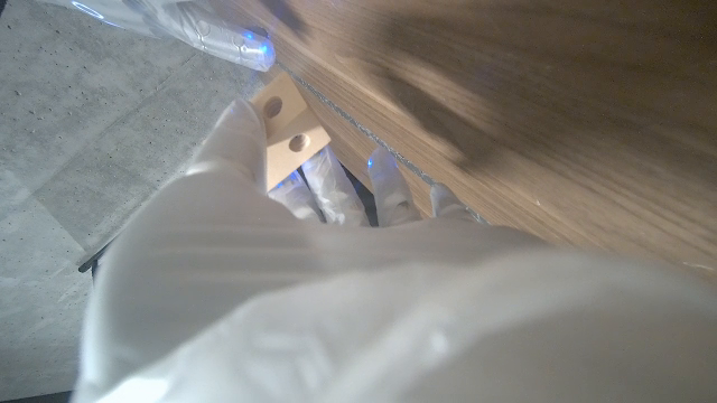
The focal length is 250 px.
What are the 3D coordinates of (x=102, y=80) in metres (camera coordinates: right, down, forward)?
(-0.649, -0.306, 0.647)

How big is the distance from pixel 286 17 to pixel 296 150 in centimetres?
24.2

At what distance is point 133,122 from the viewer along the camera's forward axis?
2.392 feet

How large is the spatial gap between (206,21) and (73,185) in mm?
859

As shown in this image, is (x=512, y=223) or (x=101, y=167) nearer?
(x=512, y=223)

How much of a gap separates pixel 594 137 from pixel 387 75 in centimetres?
14.2

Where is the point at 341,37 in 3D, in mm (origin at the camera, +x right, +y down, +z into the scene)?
(-10, -140, 222)

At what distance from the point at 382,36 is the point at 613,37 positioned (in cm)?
12.8

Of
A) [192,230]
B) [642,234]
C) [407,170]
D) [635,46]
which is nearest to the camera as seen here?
[192,230]

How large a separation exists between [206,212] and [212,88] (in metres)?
0.92

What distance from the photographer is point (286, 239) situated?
2.28 inches

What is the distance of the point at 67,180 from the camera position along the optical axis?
722mm

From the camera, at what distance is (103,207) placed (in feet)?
2.67

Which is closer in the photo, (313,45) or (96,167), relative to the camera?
(313,45)

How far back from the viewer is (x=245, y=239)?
5.7 cm

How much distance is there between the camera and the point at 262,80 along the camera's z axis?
32.56 inches

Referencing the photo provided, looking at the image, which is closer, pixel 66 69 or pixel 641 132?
pixel 641 132

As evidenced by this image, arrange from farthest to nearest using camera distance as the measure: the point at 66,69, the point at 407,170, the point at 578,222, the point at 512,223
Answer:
the point at 66,69, the point at 407,170, the point at 512,223, the point at 578,222

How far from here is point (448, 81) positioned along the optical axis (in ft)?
0.49

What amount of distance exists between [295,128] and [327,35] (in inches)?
6.29

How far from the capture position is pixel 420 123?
0.21m

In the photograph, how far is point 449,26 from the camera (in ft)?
0.41

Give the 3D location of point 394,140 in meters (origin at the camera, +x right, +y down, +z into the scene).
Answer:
(0.047, -0.069, 0.278)
